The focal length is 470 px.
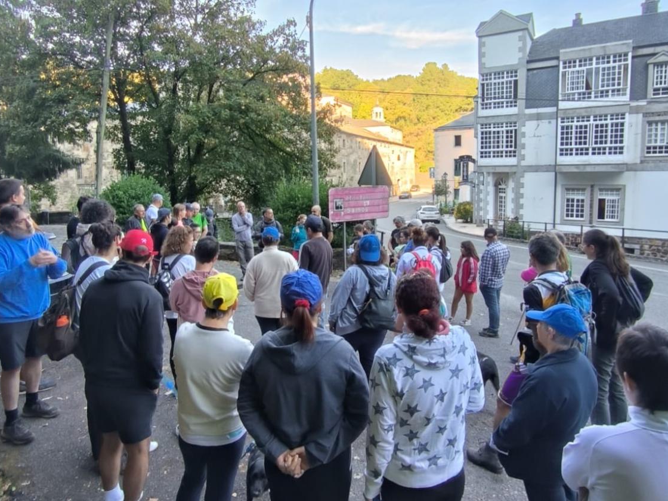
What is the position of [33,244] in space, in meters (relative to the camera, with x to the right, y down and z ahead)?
(-2.50, -0.05, 3.87)

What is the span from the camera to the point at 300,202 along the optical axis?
572 inches

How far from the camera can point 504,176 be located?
114 feet

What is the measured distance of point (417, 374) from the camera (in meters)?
2.25

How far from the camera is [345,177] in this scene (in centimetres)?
7304

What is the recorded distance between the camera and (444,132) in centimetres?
6155

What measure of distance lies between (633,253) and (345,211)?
2109 centimetres

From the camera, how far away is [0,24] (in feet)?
67.1

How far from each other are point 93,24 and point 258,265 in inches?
792

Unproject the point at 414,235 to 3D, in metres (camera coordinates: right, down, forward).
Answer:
(1.05, -0.19, 6.19)

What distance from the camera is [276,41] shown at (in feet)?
75.1

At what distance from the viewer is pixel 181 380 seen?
2.62 m

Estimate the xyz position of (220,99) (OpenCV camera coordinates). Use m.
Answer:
(-5.24, -6.96, 21.57)

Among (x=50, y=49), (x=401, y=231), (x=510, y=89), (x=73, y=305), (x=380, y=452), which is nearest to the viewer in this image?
(x=380, y=452)

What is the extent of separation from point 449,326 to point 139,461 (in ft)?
6.78

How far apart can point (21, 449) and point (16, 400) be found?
400 mm

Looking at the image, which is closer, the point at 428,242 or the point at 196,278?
the point at 196,278

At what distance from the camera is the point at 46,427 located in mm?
4200

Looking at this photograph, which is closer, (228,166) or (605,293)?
(605,293)

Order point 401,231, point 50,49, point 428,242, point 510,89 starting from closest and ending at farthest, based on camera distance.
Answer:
point 428,242
point 401,231
point 50,49
point 510,89

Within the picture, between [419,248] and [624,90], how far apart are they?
30610mm

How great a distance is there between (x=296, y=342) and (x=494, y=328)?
580cm

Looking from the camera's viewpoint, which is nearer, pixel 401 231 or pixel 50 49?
pixel 401 231
